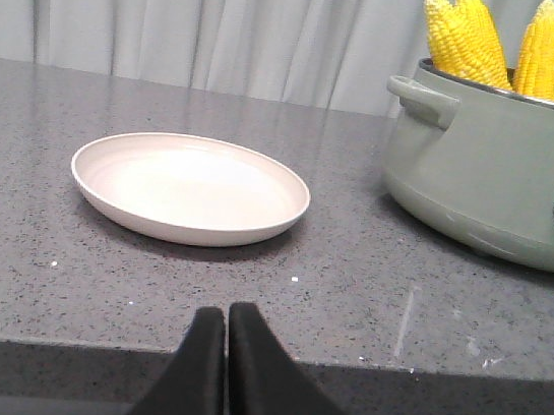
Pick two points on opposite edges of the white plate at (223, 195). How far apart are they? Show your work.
Physical size ≈ 18.4 cm
Edges: (71, 170), (306, 209)
Size in the image = √((306 − 71)² + (209 − 170)²) = 238 px
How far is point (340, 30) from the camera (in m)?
0.83
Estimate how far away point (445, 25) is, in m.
0.43
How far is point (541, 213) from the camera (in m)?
0.37
